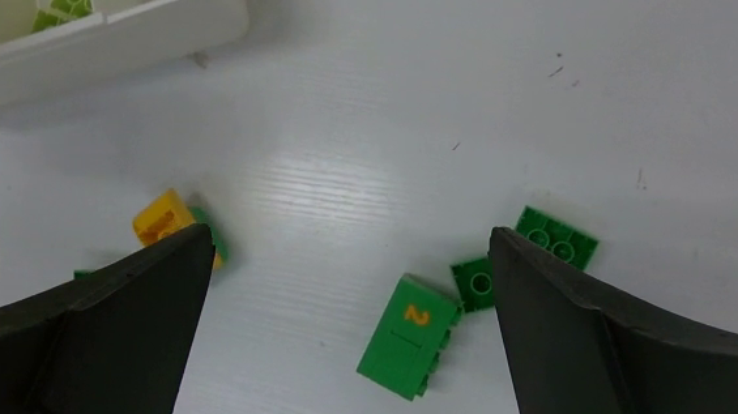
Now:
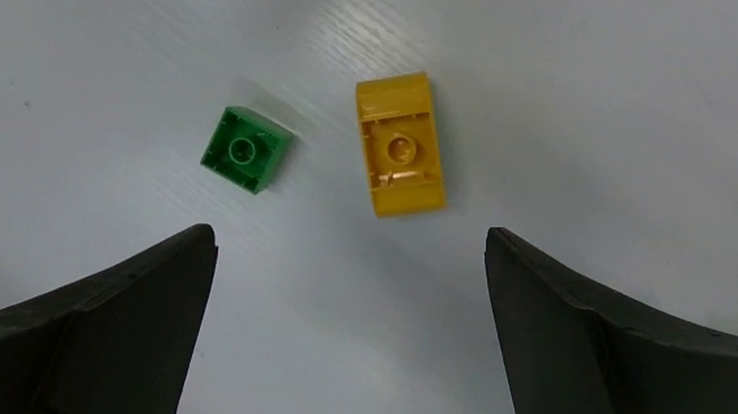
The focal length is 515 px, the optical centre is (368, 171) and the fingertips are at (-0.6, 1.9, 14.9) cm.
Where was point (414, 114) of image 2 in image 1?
[164, 214]
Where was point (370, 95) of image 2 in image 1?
[140, 219]
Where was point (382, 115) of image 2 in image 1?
[148, 225]
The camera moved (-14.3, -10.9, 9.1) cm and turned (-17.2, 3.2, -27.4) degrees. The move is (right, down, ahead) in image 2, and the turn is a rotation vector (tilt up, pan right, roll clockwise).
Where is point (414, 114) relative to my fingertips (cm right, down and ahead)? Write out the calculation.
Match in image 1: (164, 214)
Lens distortion: small
Without the rotation = (164, 214) rotated by (17.2, -3.2, 27.4) degrees = (161, -52)
Parallax in x = 161 - 414 = -253 px
Pixels from centre = 161 - 368 = -207 px
Depth = (focal length * move right - pixels from centre * move ahead) / parallax = (515 * (-14.3) - (-207) * 9.1) / (-253) = (-7364.5 - (-1883.7)) / (-253) = -5480.8 / (-253) = 21.7 cm
Right of the camera = (x - centre x) * depth / focal length = (414 - 368) * 21.7 / 515 = 1.9 cm
Down from the camera = (y - centre y) * depth / focal length = (114 - 171) * 21.7 / 515 = -2.4 cm
From the fingertips = (right, down, depth) - fingertips = (1.9, -2.4, 21.7) - (-0.6, 1.9, 14.9) = (2.5, -4.3, 6.8) cm
Would closing now pinch that exact spot? no
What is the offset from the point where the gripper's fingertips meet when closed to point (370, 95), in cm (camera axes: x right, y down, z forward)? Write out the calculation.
Match in image 1: (140, 219)
Lens distortion: small
Without the rotation = (140, 219) rotated by (17.2, -3.2, 27.4) degrees = (135, -60)
Parallax in x = 135 - 370 = -235 px
Pixels from centre = 135 - 368 = -233 px
Depth = (focal length * move right - pixels from centre * move ahead) / parallax = (515 * (-14.3) - (-233) * 9.1) / (-235) = (-7364.5 - (-2120.3)) / (-235) = -5244.2 / (-235) = 22.3 cm
Right of the camera = (x - centre x) * depth / focal length = (370 - 368) * 22.3 / 515 = 0.1 cm
Down from the camera = (y - centre y) * depth / focal length = (95 - 171) * 22.3 / 515 = -3.3 cm
From the fingertips = (right, down, depth) - fingertips = (0.1, -3.3, 22.3) - (-0.6, 1.9, 14.9) = (0.7, -5.2, 7.4) cm
Would closing now pinch that exact spot? no
